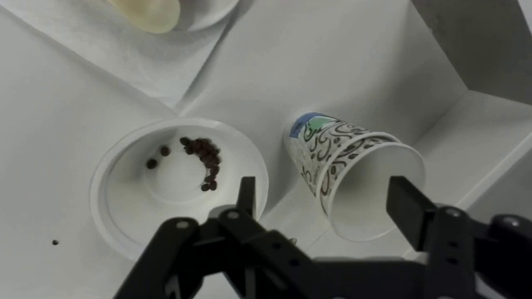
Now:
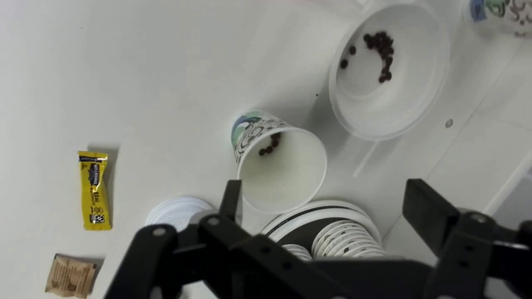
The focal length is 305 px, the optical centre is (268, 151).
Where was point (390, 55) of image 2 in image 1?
[217, 165]
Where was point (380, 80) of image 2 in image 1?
[203, 188]
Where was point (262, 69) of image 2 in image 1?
[25, 151]
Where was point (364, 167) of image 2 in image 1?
hidden
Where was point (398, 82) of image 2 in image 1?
[222, 194]
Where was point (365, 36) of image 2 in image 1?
[183, 139]
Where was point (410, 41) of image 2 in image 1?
[236, 156]
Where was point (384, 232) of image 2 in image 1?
out of view
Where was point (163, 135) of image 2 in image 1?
out of view
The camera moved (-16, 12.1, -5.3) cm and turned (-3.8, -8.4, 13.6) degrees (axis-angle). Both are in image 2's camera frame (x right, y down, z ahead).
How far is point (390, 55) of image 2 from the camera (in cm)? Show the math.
Same point in image 1: (217, 165)
Lens distortion: small
Without the rotation = (217, 165) rotated by (3.8, 8.4, -13.6) degrees = (264, 151)
Parallax in x = 264 - 390 = -126 px
Pixels from centre = 264 - 268 = -4 px
Depth = (focal length · move right - pixels from centre · move ahead) / parallax = (305 · (-16) - (-4) · (-5.3)) / (-126) = (-4880 - 21.2) / (-126) = -4901.2 / (-126) = 38.9 cm
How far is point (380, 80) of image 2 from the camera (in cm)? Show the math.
Same point in image 1: (203, 188)
Lens distortion: small
Without the rotation = (203, 188) rotated by (3.8, 8.4, -13.6) degrees = (256, 176)
Parallax in x = 256 - 380 = -124 px
Pixels from centre = 256 - 268 = -12 px
Depth = (focal length · move right - pixels from centre · move ahead) / parallax = (305 · (-16) - (-12) · (-5.3)) / (-124) = (-4880 - 63.6) / (-124) = -4943.6 / (-124) = 39.9 cm
